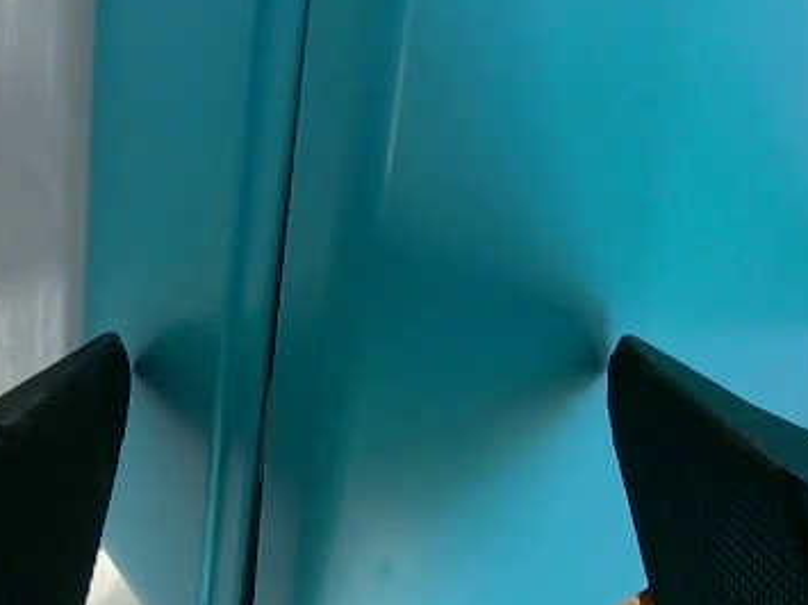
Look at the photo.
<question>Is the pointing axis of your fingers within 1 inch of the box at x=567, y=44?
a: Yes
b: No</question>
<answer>b</answer>
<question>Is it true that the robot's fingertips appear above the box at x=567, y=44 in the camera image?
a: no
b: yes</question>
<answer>a</answer>
